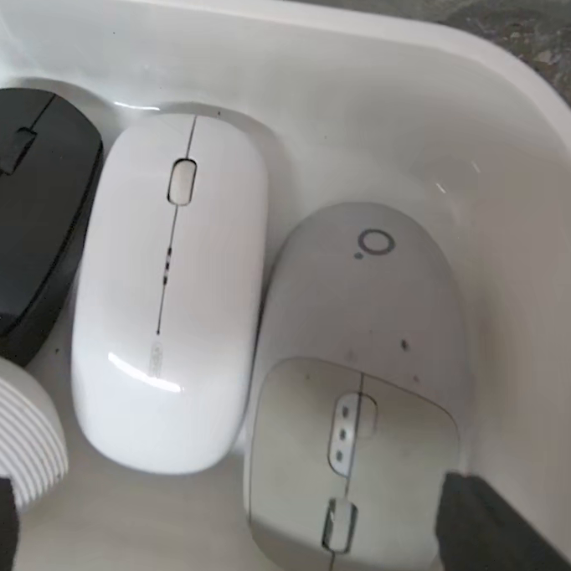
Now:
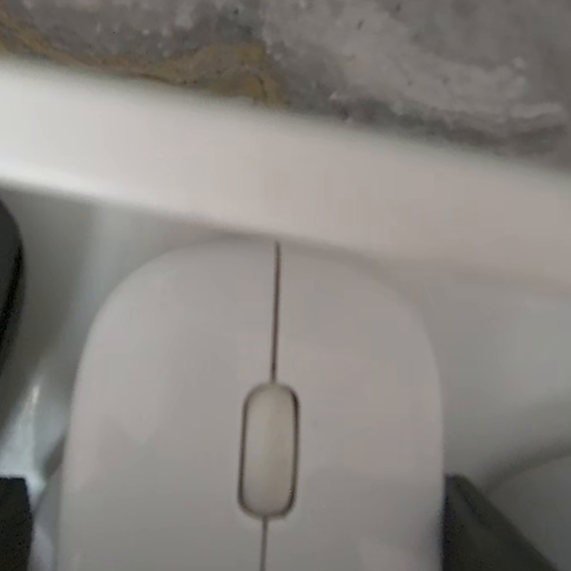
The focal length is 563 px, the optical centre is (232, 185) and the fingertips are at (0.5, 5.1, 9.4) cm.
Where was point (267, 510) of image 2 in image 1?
[179, 203]
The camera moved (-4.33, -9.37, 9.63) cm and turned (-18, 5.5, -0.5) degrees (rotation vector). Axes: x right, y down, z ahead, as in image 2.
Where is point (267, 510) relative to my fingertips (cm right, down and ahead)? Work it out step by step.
Match in image 1: (179, 203)
Lens distortion: small
With the camera's turn undone = (179, 203) rotated by (18, -5.5, 0.5) degrees = (121, 20)
Parallax in y = 20 - 510 = -490 px
Pixels from centre = 20 - 185 = -165 px
Depth = (focal length × move down - pixels from centre × move ahead) / parallax = (563 × (-9.37) - (-165) × 9.63) / (-490) = (-5275.31 - (-1588.95)) / (-490) = -3686.36 / (-490) = 7.5 cm
Right of the camera ≈ 0.5 cm
Down from the camera ≈ 4.1 cm
From the fingertips = (right, down, depth) - fingertips = (0.5, 4.1, 7.5) - (0.5, 5.1, 9.4) = (0.0, -1.0, -1.9) cm
Between the fingers? maybe
